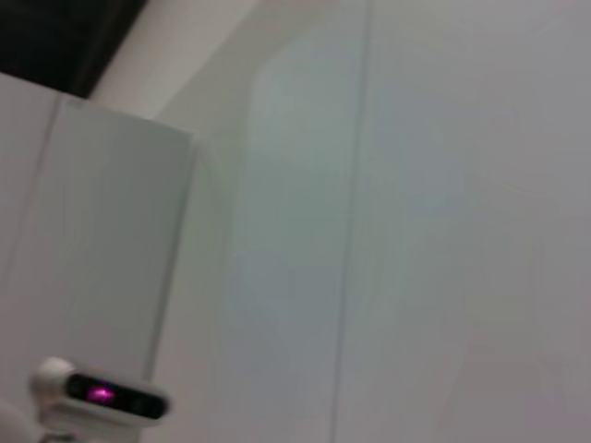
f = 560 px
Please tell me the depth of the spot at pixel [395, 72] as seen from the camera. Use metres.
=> 0.80 metres
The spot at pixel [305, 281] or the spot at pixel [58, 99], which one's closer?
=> the spot at pixel [305, 281]
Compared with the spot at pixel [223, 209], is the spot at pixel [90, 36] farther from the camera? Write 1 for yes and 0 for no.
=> 1
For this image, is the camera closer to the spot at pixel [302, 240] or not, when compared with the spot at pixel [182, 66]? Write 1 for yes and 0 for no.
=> 1
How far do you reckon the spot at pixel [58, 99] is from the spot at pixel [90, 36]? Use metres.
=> 1.89 metres
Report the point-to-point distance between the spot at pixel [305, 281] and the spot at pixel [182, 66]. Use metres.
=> 1.12 metres
